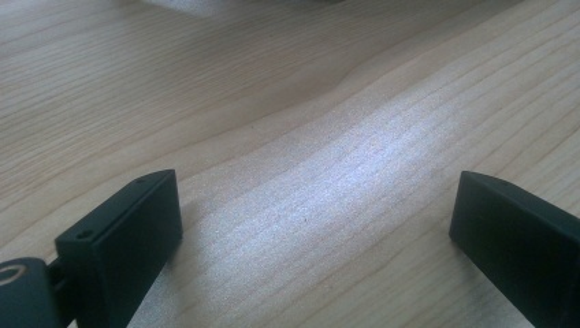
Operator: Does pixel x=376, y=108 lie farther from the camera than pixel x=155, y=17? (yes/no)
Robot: no
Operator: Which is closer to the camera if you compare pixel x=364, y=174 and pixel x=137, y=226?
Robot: pixel x=137, y=226
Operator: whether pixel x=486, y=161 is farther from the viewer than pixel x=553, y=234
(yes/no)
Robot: yes
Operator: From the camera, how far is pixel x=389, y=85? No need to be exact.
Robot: 17 centimeters
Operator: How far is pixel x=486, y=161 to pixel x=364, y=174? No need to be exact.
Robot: 6 centimeters
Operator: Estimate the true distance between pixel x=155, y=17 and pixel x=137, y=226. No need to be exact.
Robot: 17 centimeters
